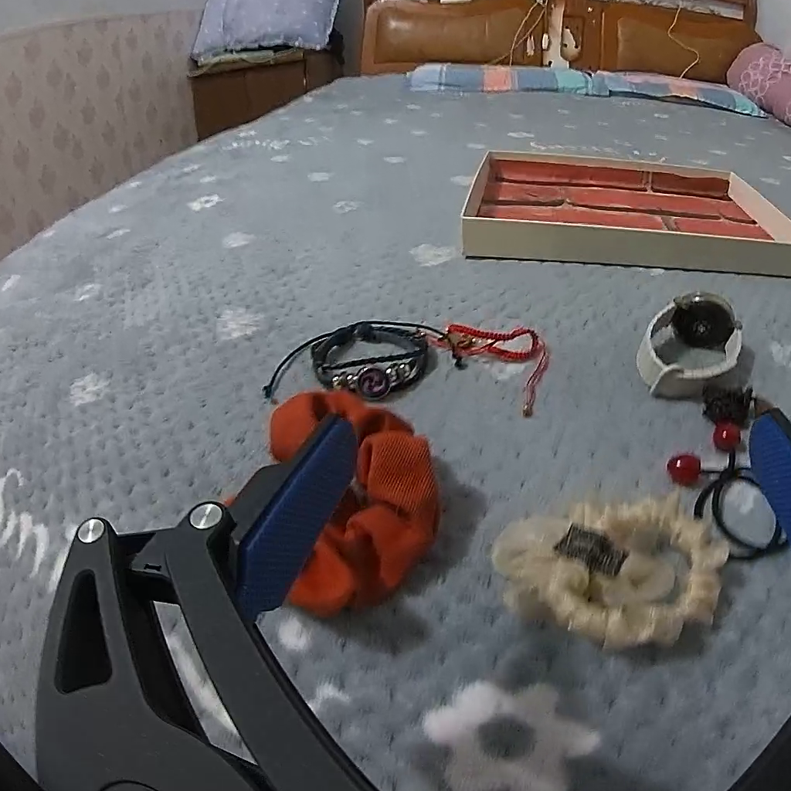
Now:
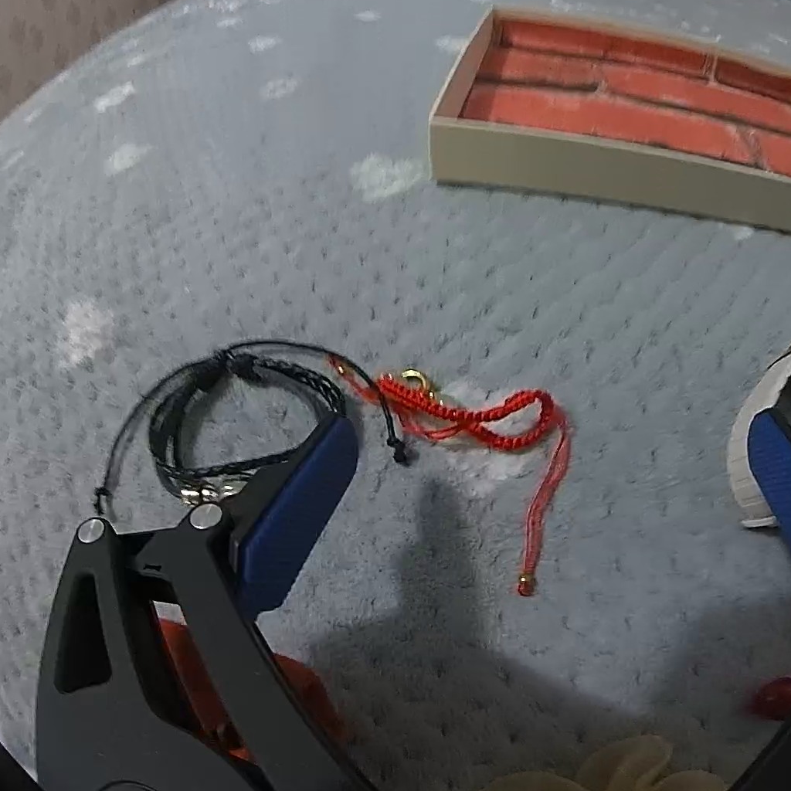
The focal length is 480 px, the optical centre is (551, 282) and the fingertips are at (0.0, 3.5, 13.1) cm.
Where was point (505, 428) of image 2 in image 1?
[512, 348]
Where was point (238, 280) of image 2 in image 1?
[352, 299]
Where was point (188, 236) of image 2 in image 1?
[311, 280]
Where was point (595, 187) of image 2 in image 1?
[561, 254]
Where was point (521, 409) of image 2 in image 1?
[520, 336]
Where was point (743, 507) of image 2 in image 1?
[649, 384]
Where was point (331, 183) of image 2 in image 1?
[400, 257]
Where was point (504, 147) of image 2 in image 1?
[506, 232]
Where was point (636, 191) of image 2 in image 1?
[587, 254]
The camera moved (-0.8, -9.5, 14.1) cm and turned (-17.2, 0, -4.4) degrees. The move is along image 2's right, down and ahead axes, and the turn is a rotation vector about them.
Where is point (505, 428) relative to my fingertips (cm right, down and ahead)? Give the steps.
In image 1: (512, 348)
Lens distortion: small
Corrected for the turn = (512, 348) rotated by (17.2, 0, 4.4) degrees = (512, 200)
Disparity in y = 200 - 428 = -228 px
Pixels from centre = 200 - 282 = -82 px
Depth = (focal length * move down - pixels from centre * move ahead) / disparity = (480 * (-9.5) - (-82) * 14.1) / (-228) = (-4560 - (-1156.2)) / (-228) = -3403.8 / (-228) = 14.9 cm
Right of the camera: about -1.5 cm
Down from the camera: about 4.7 cm
Offset = (right, down, depth) - fingertips = (-1.5, 4.7, 14.9) - (0.0, 3.5, 13.1) = (-1.5, 1.2, 1.8) cm
Between the fingers? maybe
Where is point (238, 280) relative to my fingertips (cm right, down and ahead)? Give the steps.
In image 1: (352, 299)
Lens distortion: large, but it mostly cancels out here
Corrected for the turn = (352, 299) rotated by (17.2, 0, 4.4) degrees = (349, 136)
Disparity in y = 136 - 280 = -144 px
Pixels from centre = 136 - 282 = -146 px
Depth = (focal length * move down - pixels from centre * move ahead) / disparity = (480 * (-9.5) - (-146) * 14.1) / (-144) = (-4560 - (-2058.6)) / (-144) = -2501.4 / (-144) = 17.4 cm
Right of the camera: about -13.5 cm
Down from the camera: about -0.1 cm
Offset = (right, down, depth) - fingertips = (-13.5, -0.1, 17.4) - (0.0, 3.5, 13.1) = (-13.5, -3.6, 4.3) cm
Between the fingers? no
